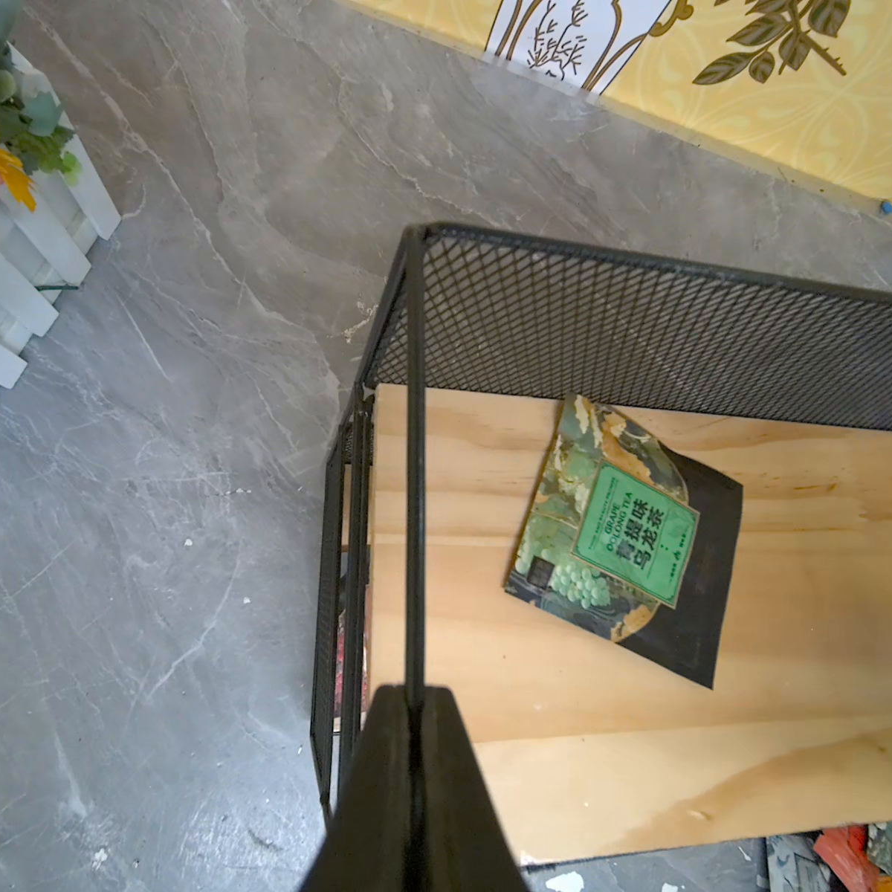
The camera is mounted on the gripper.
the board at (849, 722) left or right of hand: right
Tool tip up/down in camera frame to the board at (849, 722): down
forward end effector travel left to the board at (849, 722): 64 mm
